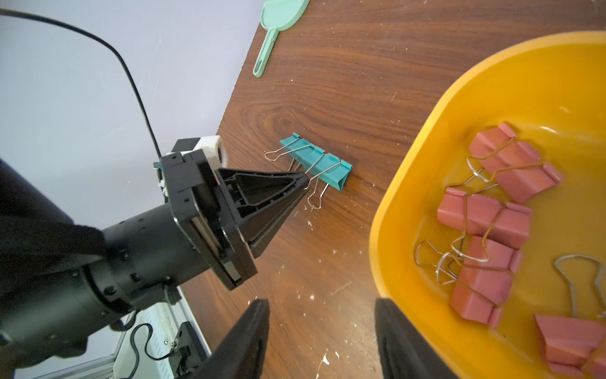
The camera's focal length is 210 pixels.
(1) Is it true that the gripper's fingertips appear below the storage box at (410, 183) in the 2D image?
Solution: Yes.
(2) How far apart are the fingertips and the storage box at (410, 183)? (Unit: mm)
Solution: Approx. 102 mm.
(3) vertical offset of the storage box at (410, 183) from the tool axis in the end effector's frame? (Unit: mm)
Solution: 26 mm up.
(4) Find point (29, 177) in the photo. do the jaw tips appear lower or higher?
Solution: Lower.
